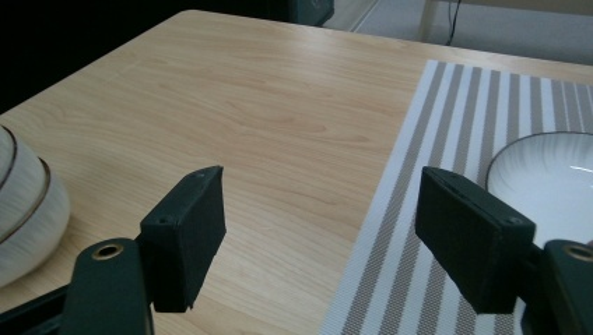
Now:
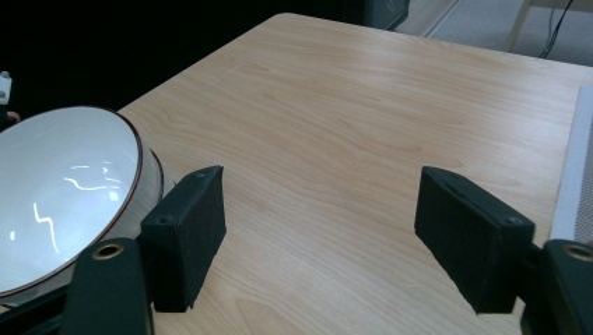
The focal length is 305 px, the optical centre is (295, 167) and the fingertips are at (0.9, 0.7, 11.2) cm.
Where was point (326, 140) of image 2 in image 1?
[212, 120]
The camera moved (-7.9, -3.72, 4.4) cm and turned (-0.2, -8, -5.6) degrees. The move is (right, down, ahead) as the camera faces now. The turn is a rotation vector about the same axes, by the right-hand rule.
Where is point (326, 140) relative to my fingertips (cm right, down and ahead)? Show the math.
In image 1: (212, 120)
Lens distortion: small
With the camera's turn undone = (212, 120) rotated by (0.2, 8, 5.6) degrees = (261, 115)
Parallax in x = 261 - 326 = -65 px
Pixels from centre = 261 - 295 = -34 px
Depth = (focal length * move right - pixels from centre * move ahead) / parallax = (305 * (-7.9) - (-34) * 4.4) / (-65) = (-2409.5 - (-149.6)) / (-65) = -2259.9 / (-65) = 34.8 cm
Right of the camera = (x - centre x) * depth / focal length = (326 - 295) * 34.8 / 305 = 3.5 cm
Down from the camera = (y - centre y) * depth / focal length = (140 - 167) * 34.8 / 305 = -3.1 cm
From the fingertips = (right, down, depth) - fingertips = (3.5, -3.1, 34.8) - (0.9, 0.7, 11.2) = (2.6, -3.8, 23.6) cm
Between the fingers? no
